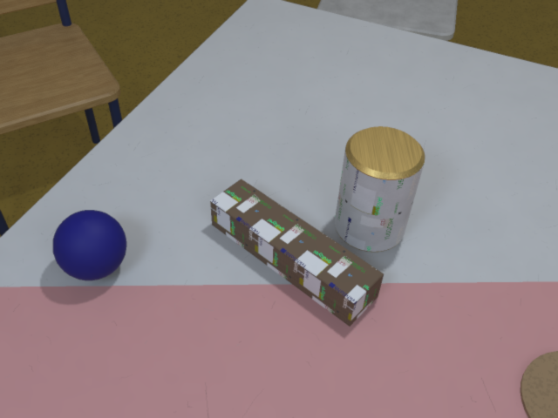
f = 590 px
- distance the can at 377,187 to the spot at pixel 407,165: 3.3cm.
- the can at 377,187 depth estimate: 53.5cm.
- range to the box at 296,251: 55.3cm.
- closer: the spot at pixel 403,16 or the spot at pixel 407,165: The spot at pixel 407,165.
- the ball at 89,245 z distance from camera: 52.4cm.
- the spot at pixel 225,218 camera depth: 59.3cm.
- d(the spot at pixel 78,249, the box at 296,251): 19.6cm.
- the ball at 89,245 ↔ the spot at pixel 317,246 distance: 20.7cm.
